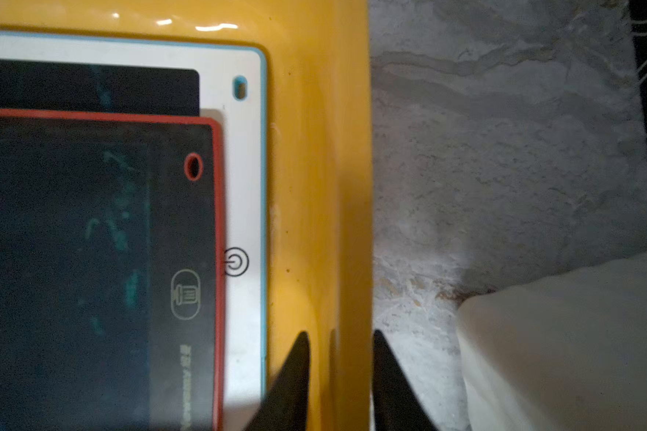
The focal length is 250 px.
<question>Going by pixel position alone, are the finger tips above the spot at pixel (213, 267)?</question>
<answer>no</answer>
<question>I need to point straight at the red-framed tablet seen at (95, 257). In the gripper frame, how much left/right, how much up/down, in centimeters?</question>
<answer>left: 10.2 and up: 2.6</answer>
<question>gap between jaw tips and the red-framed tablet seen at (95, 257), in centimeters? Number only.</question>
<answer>10.6</answer>
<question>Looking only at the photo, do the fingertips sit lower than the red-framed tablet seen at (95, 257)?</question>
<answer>yes</answer>
